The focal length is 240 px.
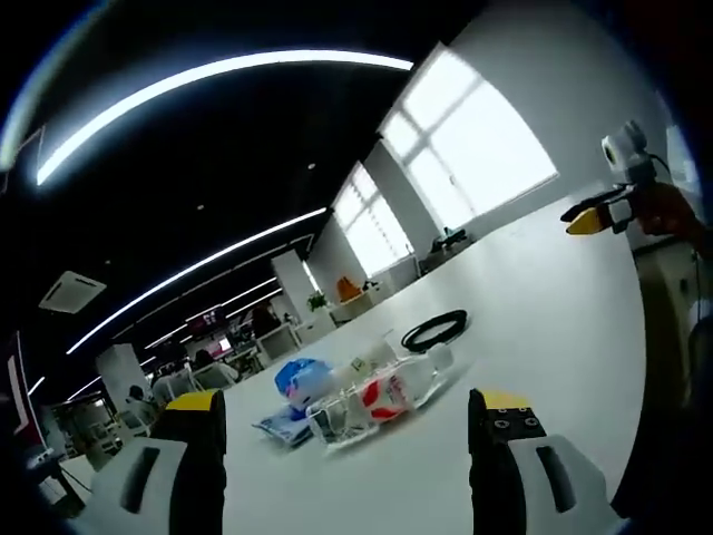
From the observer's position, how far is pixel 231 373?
289.3cm

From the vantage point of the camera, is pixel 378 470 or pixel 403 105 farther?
pixel 403 105

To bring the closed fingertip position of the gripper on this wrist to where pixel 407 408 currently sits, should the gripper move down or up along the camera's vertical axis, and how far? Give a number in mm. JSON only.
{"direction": "down", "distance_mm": 92}

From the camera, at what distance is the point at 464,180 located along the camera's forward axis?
8.309ft

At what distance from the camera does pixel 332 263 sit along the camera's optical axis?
5.99 meters

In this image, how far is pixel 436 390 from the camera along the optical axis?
24.9 cm

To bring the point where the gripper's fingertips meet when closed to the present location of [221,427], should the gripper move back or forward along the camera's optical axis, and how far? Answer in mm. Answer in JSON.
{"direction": "back", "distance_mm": 50}

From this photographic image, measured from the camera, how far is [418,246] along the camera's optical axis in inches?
149.64

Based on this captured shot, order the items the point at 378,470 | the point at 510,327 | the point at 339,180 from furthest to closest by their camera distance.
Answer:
the point at 339,180 > the point at 510,327 > the point at 378,470

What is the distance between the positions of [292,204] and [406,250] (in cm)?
246.3

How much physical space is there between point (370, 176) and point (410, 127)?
1.39 meters

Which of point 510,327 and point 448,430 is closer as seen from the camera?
point 448,430

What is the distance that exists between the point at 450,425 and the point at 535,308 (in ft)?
0.74

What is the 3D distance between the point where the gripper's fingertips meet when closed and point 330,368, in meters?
0.26

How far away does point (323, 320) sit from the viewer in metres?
3.73

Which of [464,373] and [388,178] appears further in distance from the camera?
[388,178]

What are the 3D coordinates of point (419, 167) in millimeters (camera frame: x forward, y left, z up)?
(3100, -981, 1691)

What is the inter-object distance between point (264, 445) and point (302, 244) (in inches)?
234.35

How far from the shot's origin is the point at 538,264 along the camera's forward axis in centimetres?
41.5

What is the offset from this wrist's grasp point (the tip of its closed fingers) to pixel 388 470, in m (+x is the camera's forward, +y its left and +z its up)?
(0.031, -0.033, -0.114)

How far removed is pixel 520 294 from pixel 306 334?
340.1cm

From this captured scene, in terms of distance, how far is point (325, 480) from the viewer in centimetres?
16.9

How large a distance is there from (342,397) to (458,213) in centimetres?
318.8

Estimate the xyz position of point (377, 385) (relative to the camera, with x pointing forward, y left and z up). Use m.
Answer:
(0.232, -0.025, -0.109)

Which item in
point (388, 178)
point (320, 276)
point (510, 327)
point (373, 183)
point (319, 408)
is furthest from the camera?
point (320, 276)

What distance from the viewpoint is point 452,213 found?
2.96 m

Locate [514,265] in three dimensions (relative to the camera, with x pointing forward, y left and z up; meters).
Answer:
(0.530, -0.437, 0.044)
